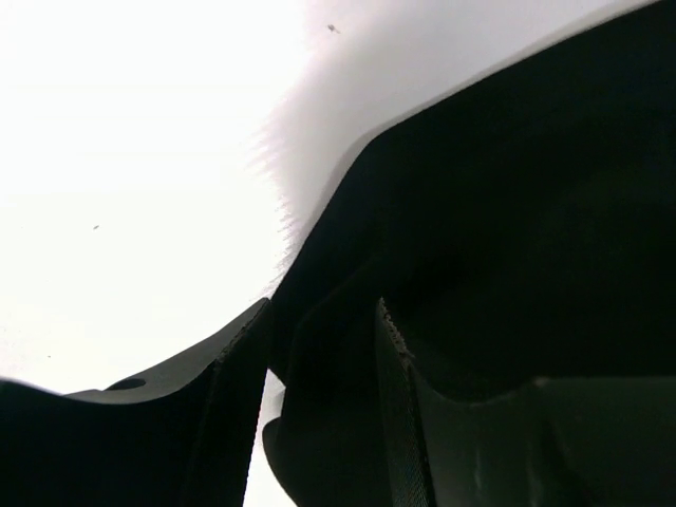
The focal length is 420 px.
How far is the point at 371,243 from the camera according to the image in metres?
0.161

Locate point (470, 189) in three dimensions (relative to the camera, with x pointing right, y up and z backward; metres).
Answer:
(0.050, 0.026, -0.156)

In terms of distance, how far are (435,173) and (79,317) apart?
170 mm

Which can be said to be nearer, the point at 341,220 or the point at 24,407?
the point at 24,407

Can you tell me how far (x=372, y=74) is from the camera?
5.93 inches

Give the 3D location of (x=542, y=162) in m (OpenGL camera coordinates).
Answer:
(0.075, 0.035, -0.151)

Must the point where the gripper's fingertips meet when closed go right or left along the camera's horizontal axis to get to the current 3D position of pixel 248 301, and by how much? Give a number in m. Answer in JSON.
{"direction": "left", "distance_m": 0.033}

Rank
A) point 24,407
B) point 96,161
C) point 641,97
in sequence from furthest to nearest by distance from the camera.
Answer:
point 96,161, point 641,97, point 24,407

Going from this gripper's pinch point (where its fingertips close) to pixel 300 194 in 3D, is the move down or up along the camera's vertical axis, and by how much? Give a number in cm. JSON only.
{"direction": "up", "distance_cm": 4.2}

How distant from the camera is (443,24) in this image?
14.4 cm

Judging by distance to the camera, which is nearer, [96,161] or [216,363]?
[216,363]

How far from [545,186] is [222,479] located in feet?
0.464

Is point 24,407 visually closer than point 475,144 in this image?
Yes

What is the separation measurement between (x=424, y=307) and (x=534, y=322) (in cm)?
4.5

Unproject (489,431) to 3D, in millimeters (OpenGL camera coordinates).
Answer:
(15, -17, -41)

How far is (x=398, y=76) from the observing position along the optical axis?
5.92 inches

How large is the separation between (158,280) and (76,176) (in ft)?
0.176

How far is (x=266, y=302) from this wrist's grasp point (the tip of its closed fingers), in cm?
1.9

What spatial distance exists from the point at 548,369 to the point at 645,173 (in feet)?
0.277

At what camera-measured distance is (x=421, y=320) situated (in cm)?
17.2

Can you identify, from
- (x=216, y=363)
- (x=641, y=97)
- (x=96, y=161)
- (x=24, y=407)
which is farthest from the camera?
(x=96, y=161)

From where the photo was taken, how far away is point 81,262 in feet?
0.593

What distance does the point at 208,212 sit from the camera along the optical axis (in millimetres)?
171

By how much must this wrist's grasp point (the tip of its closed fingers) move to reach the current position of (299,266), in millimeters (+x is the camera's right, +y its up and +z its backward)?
(-10, 13, -22)

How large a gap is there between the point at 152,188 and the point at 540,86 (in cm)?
15.3

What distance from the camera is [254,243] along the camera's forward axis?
17.3 cm

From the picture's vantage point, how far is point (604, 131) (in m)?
0.147
